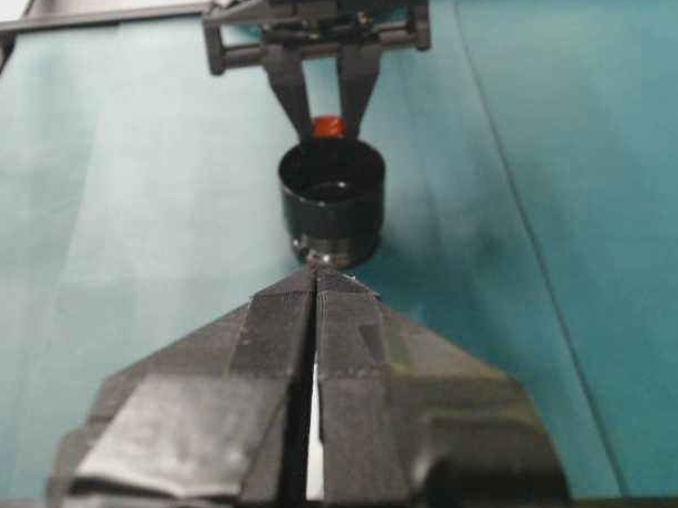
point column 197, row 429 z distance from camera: 61 millimeters
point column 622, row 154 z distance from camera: 566 millimeters
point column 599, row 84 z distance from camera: 640 millimeters
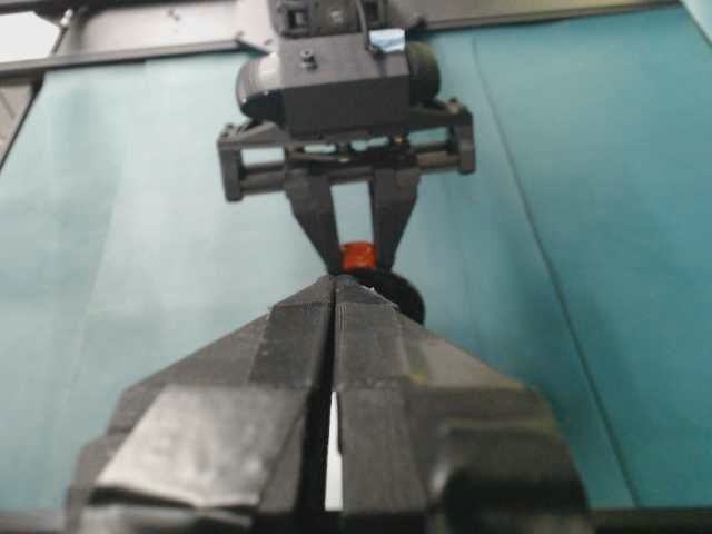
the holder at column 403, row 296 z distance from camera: 419 millimeters
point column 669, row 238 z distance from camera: 527 millimeters
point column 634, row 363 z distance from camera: 446 millimeters
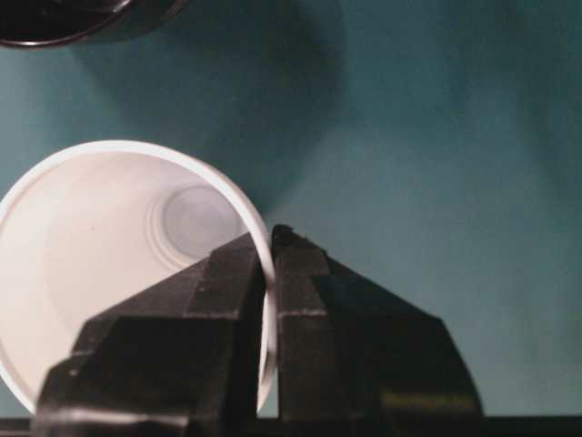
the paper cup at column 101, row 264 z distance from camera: 158 millimeters
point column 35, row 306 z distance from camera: 142 millimeters
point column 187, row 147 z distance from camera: 198 millimeters
